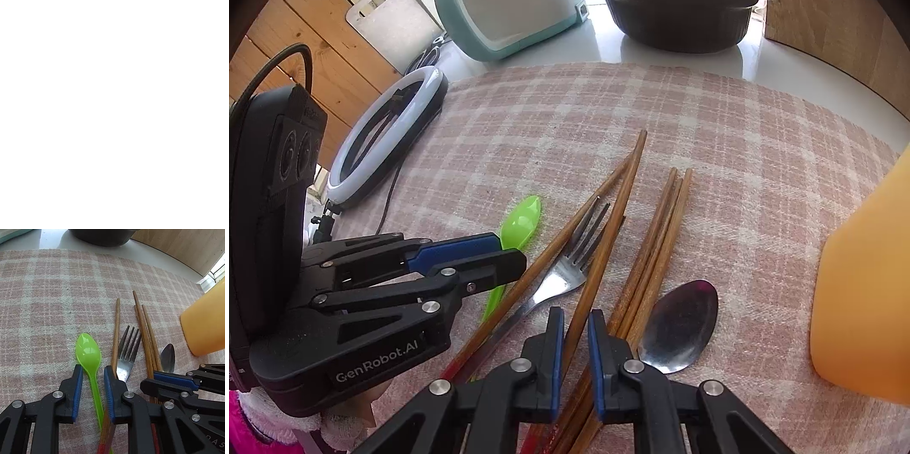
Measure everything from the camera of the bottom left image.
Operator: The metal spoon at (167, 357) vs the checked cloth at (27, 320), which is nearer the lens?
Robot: the checked cloth
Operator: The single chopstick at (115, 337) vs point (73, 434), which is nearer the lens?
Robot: point (73, 434)
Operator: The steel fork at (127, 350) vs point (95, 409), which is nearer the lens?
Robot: point (95, 409)
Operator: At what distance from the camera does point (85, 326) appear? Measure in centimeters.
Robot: Depth: 14.3 centimeters.
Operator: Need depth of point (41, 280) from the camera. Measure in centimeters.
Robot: I'd estimate 13.6 centimeters.
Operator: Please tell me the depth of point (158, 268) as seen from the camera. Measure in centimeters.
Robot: Its depth is about 28.0 centimeters.
